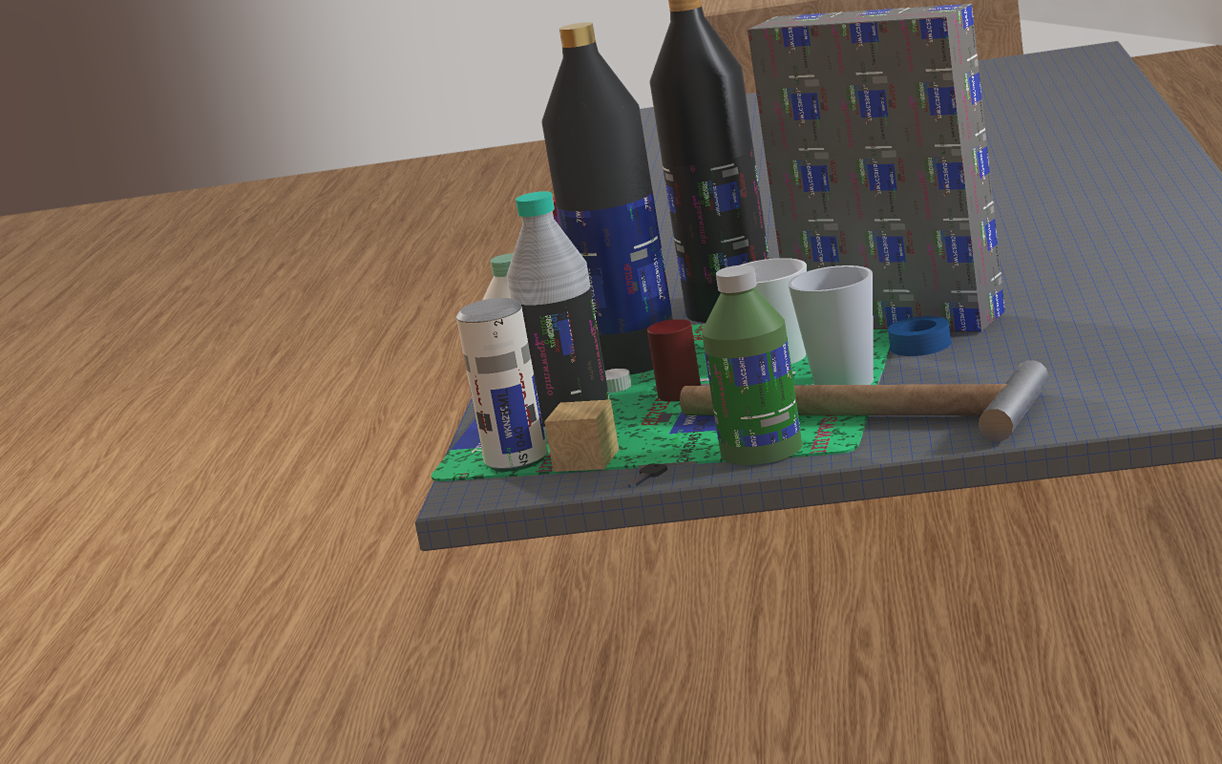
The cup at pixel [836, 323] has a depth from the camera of 1.8m.
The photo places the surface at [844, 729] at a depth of 2.6m.
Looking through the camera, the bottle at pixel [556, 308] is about 1.8m away.
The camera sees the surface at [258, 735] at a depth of 2.9m.
